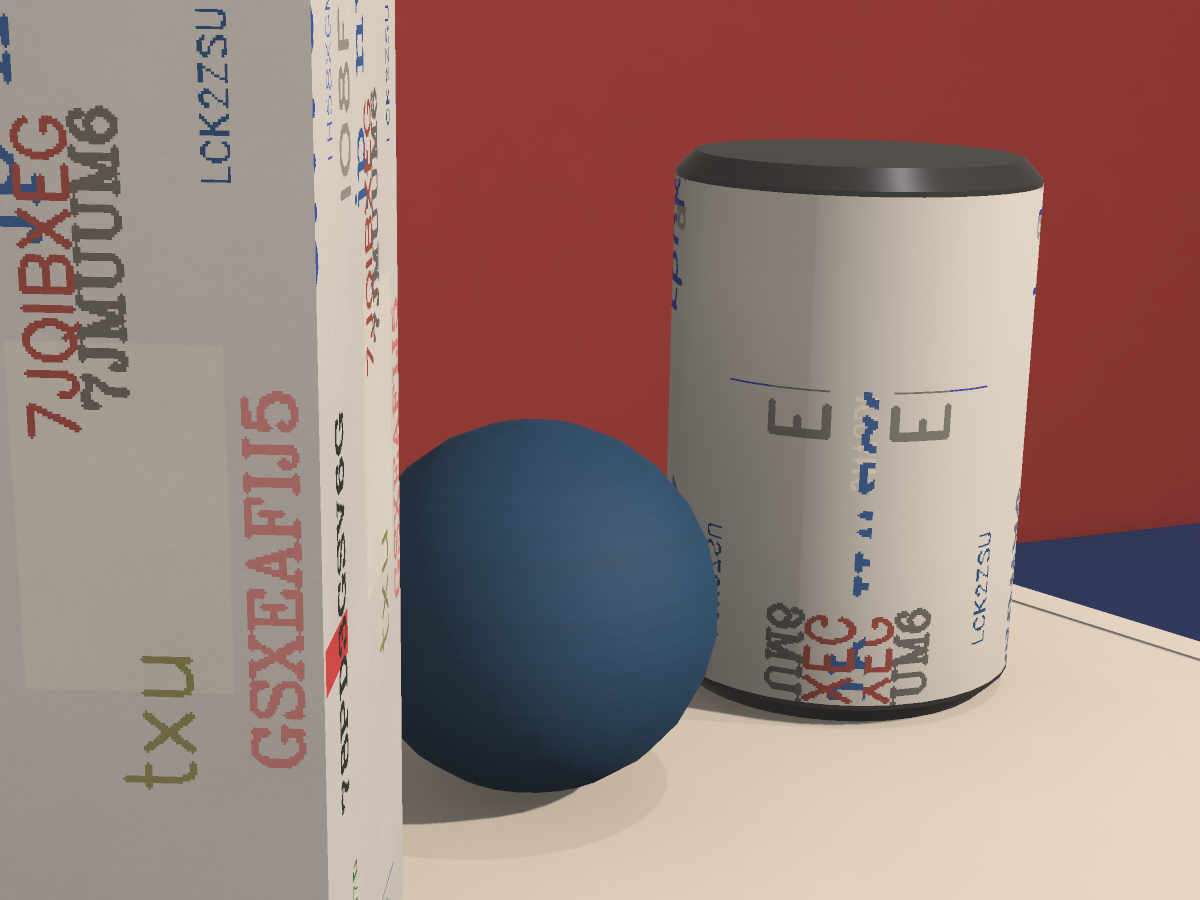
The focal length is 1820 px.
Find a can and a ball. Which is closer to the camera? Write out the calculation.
Can: at (854, 414), depth ≈ 34.5 cm
Ball: at (547, 605), depth ≈ 29.6 cm
Compare the depths: 29.6 < 34.5
Answer: ball
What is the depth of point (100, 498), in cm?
20.6
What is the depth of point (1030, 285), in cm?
35.9
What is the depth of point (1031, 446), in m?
3.359
